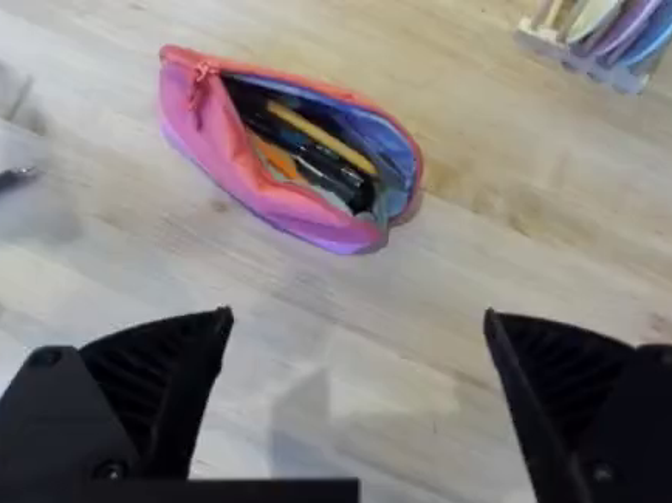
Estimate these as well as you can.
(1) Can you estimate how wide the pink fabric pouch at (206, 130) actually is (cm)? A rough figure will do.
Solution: 10 cm
